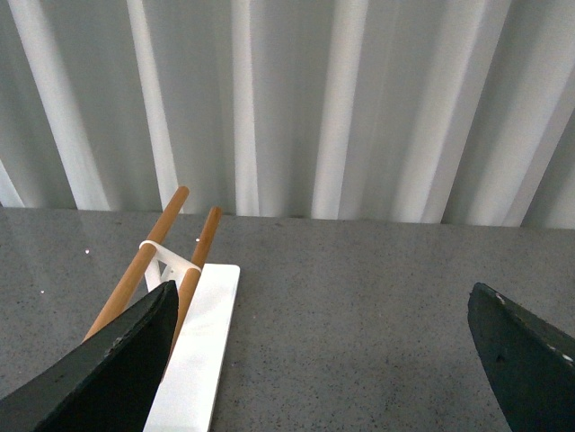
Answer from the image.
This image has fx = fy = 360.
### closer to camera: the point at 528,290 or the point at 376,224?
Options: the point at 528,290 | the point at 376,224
the point at 528,290

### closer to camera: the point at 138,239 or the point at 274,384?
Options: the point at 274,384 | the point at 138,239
the point at 274,384

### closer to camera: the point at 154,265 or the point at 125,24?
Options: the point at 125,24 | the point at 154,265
the point at 154,265

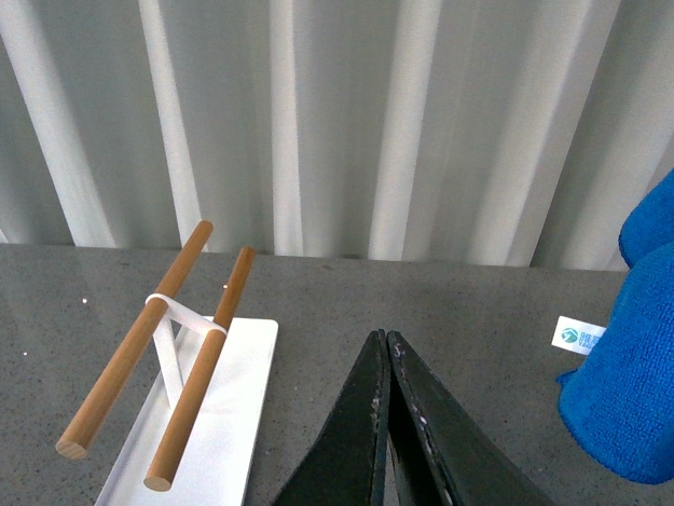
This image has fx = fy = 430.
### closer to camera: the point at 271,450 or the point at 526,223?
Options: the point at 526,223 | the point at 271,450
the point at 271,450

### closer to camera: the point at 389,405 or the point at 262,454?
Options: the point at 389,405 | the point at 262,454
the point at 389,405

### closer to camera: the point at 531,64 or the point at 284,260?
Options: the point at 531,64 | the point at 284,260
the point at 531,64

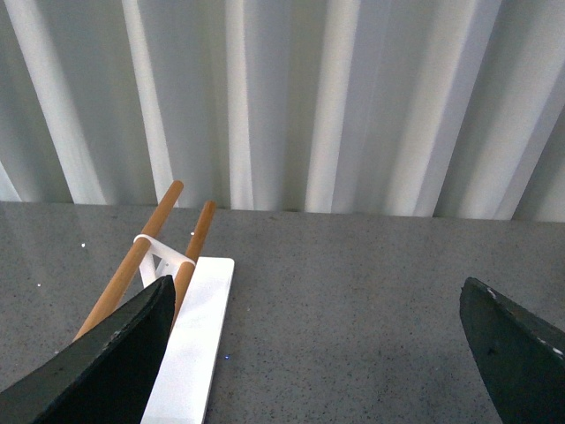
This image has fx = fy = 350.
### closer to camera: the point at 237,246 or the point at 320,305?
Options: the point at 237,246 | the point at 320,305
the point at 320,305

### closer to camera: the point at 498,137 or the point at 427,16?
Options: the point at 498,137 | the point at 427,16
the point at 427,16

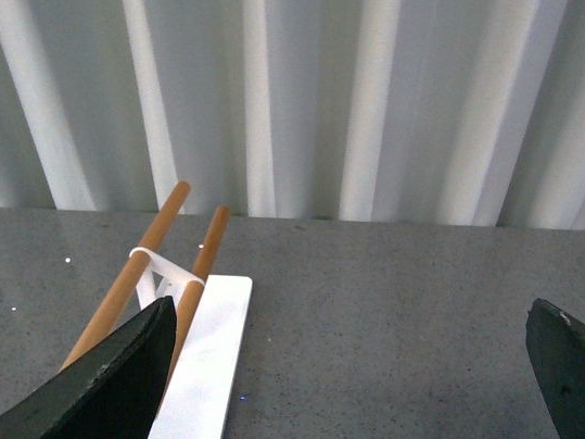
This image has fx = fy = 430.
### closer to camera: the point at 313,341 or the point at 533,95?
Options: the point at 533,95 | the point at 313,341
the point at 313,341

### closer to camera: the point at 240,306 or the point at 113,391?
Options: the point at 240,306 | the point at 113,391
the point at 113,391

